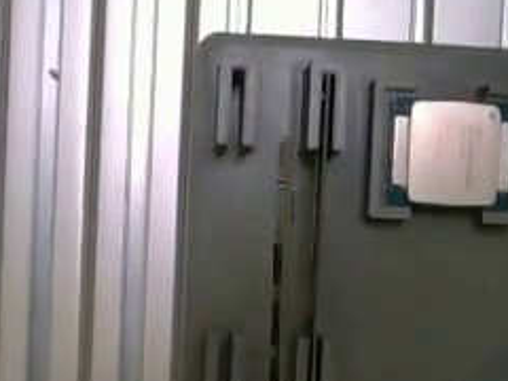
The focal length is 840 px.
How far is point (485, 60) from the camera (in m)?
0.353
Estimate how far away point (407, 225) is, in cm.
35.2
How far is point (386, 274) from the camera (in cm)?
35.3
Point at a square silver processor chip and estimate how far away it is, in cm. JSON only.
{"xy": [454, 136], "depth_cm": 33.9}
